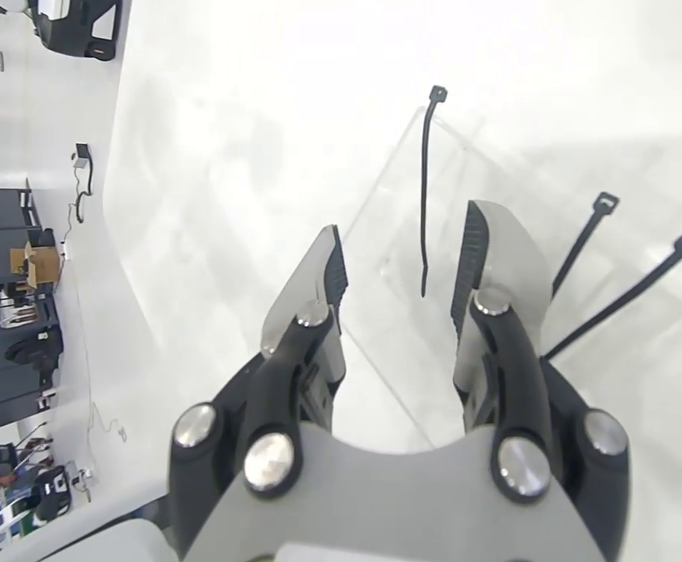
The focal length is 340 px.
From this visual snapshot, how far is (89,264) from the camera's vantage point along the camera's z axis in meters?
3.302

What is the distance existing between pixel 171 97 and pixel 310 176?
0.202 m

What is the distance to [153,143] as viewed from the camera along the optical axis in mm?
353

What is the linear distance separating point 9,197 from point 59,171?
1134 mm

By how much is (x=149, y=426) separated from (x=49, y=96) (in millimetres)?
3103

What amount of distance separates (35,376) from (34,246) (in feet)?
4.744

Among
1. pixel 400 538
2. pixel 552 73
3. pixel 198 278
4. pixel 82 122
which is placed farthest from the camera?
pixel 82 122

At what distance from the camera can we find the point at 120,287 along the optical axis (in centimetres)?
286.2

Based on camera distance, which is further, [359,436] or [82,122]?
[82,122]

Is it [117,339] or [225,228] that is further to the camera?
[117,339]

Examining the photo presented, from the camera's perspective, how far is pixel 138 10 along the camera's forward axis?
330 millimetres

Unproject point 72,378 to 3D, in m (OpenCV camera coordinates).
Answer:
(-2.667, 0.914, 4.198)

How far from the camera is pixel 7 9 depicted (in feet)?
6.845

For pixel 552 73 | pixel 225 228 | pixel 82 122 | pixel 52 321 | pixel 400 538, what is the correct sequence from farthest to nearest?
pixel 52 321 > pixel 82 122 > pixel 225 228 > pixel 552 73 > pixel 400 538

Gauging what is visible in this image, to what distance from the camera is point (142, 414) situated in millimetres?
2890

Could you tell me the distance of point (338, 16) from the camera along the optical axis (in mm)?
163

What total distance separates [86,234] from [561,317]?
3.842m

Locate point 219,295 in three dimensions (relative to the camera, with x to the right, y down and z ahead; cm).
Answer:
(-9.4, 0.8, 29.7)

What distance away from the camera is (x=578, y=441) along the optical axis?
6.1 cm

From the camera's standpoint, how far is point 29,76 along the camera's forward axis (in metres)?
3.748

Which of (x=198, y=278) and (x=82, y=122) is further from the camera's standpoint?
(x=82, y=122)

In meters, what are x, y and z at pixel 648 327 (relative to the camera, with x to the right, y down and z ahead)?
(0.102, 0.016, 0.098)
